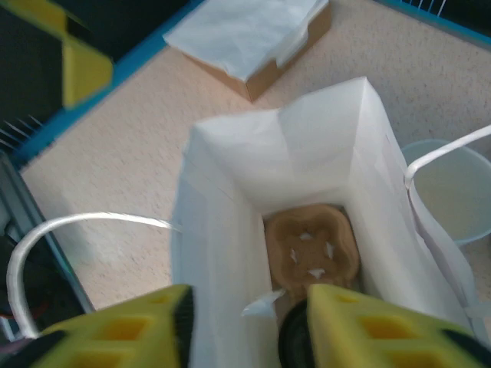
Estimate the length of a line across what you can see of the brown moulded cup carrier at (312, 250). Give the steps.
Real span ≈ 10.7 cm
Opposite edges: (268, 262), (355, 240)
Span in the image = sqrt((355 - 268)^2 + (262 - 240)^2) = 90 px
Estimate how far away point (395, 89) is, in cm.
46.8
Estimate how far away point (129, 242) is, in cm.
47.3
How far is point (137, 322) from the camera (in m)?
0.070
